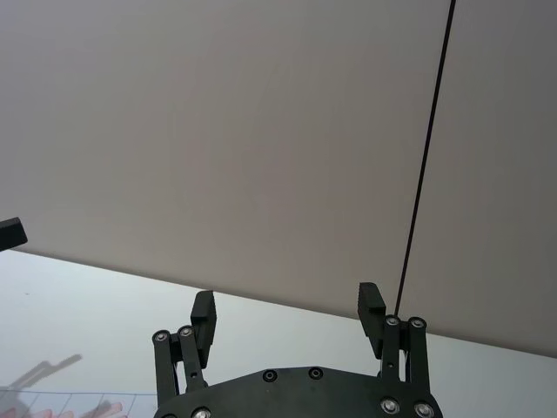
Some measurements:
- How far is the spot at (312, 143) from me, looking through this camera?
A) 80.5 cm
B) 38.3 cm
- B
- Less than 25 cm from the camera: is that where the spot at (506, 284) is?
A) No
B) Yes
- A
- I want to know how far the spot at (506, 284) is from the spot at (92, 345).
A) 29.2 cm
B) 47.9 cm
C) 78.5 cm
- B
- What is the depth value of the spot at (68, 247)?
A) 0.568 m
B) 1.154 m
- A
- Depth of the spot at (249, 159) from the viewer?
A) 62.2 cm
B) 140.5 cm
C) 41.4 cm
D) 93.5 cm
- C
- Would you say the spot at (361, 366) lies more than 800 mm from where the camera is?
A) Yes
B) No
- B
